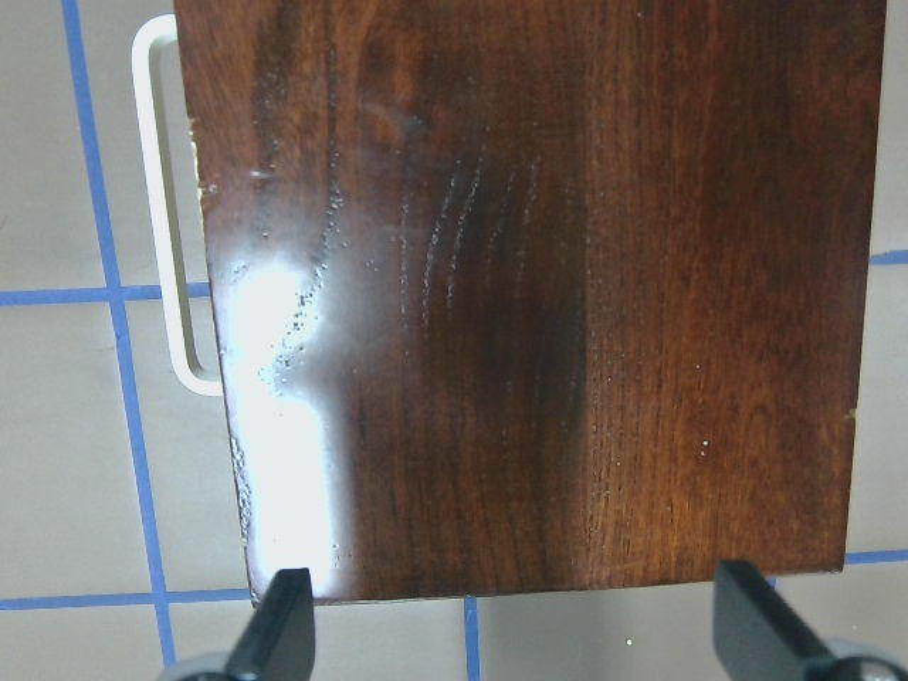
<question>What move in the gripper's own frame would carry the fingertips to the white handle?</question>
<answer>For the tool tip to get to the white handle, move it 15.3 cm to the left, 18.5 cm up and 16.8 cm forward.</answer>
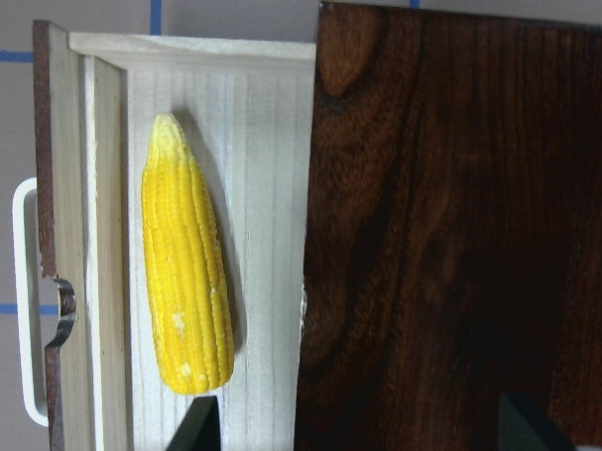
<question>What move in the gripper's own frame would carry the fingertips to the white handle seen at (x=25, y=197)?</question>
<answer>For the tool tip to get to the white handle, move it 19.7 cm to the left, 6.9 cm up and 13.3 cm forward.</answer>
